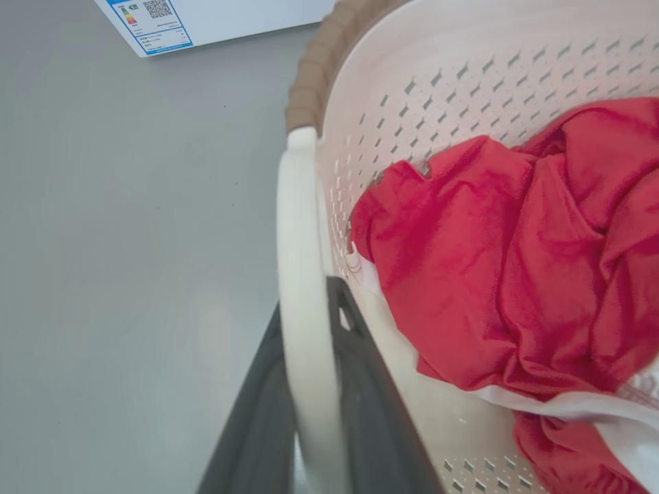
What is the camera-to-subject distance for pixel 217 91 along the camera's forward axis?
26.1 cm

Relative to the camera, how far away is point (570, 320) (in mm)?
181

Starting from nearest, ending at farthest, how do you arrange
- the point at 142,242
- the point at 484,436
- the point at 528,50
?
the point at 528,50 → the point at 484,436 → the point at 142,242

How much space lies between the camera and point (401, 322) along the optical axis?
0.704ft

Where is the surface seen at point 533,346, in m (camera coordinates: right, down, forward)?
(0.112, 0.055, 0.189)

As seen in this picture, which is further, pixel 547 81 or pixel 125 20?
pixel 125 20

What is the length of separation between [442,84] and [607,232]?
0.115 metres

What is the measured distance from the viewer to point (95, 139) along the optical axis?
25.7 centimetres

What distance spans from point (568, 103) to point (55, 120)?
1.194 feet

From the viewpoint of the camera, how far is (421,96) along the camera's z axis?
160mm

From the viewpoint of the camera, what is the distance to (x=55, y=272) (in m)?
0.245

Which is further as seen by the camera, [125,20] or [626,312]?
[125,20]

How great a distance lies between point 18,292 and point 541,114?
0.377 m

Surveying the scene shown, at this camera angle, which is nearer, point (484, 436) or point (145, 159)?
point (484, 436)

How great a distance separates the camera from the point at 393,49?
0.125m

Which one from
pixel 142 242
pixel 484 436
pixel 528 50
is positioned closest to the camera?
pixel 528 50

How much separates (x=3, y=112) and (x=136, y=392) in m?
0.252

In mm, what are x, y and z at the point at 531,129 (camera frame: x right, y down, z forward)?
(124, -73, 209)

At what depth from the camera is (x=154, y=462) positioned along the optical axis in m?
0.229

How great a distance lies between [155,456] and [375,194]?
0.759 ft

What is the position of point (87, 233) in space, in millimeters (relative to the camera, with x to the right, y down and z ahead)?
(-183, -10, 248)

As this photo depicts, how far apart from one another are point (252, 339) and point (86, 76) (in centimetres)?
25.1

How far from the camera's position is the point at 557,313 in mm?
185
